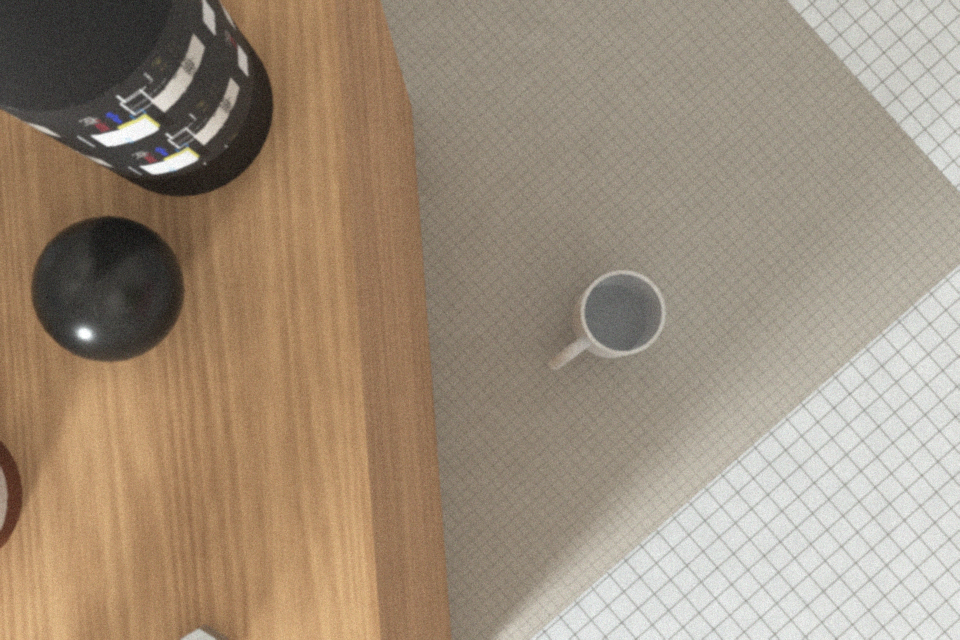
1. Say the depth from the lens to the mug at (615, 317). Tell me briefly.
Around 101.8cm.
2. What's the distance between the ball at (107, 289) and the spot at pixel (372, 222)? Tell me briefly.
Estimated: 17.7cm.
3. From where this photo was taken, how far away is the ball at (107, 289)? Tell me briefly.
The depth is 42.2cm.
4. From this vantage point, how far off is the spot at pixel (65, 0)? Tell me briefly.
Looks like 28.4cm.
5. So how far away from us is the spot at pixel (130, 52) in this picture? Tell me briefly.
I'd estimate 32.0cm.
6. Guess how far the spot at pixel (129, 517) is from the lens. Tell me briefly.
The camera is 47.3cm from the spot at pixel (129, 517).
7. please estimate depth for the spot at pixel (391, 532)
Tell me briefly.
Somewhere near 54.8cm.
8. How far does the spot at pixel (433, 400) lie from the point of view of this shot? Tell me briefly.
101.6cm or so.
